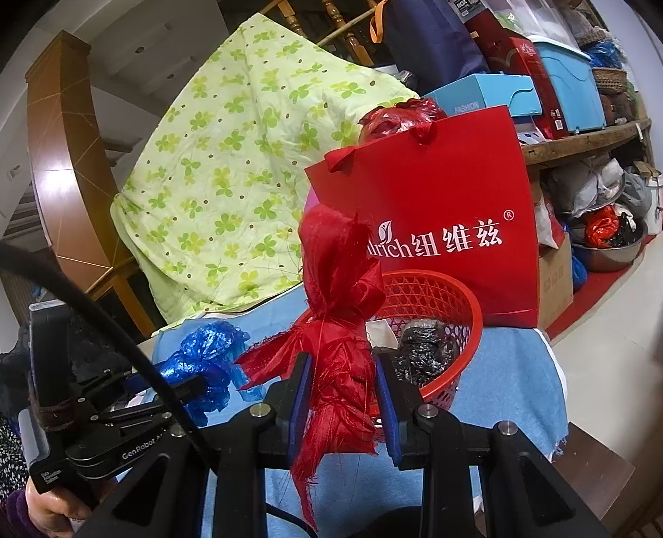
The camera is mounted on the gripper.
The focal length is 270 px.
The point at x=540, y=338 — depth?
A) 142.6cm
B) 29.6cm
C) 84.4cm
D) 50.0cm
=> B
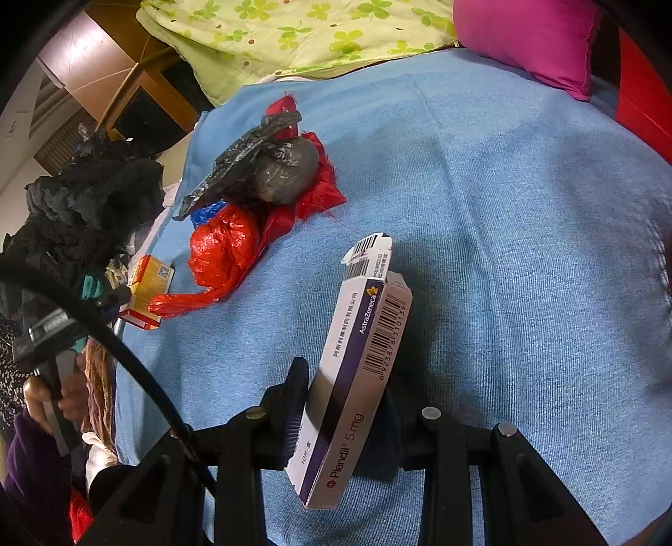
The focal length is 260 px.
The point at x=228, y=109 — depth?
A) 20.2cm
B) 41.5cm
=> B
